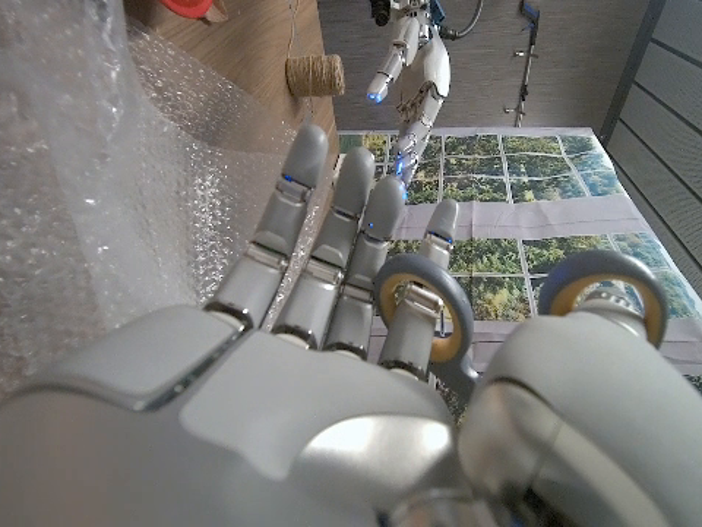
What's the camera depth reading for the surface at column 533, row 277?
657 mm
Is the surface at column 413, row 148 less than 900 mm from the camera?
yes
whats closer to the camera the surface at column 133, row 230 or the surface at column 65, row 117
the surface at column 65, row 117
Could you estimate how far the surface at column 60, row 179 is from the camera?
204 mm
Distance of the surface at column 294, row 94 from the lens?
727 mm
